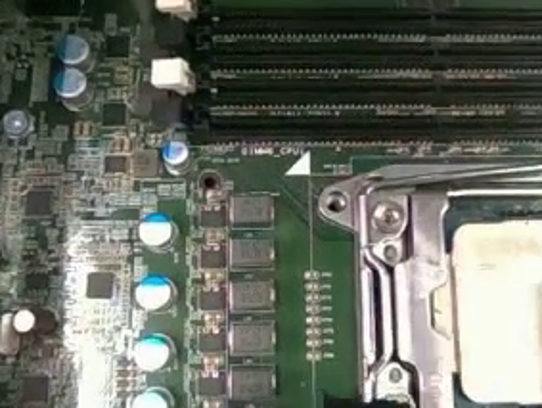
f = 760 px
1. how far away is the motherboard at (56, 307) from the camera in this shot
Estimated at 19.5 cm.
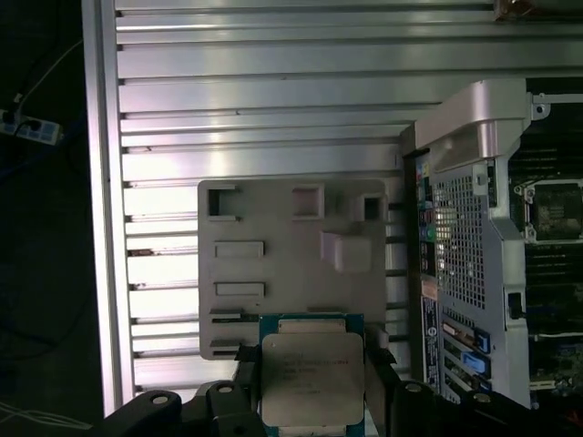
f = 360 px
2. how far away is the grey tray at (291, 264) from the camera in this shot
Estimated at 41.8 cm.
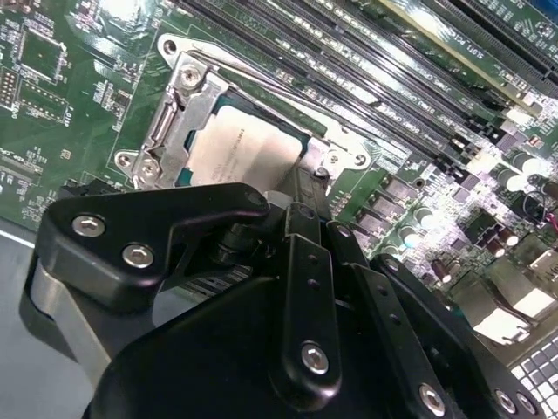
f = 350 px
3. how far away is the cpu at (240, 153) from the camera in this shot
Estimated at 15.3 cm.
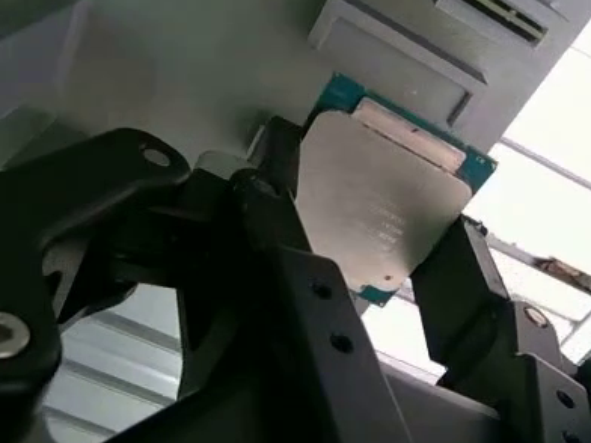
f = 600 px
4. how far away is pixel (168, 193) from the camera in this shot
Estimated at 10.6 cm.
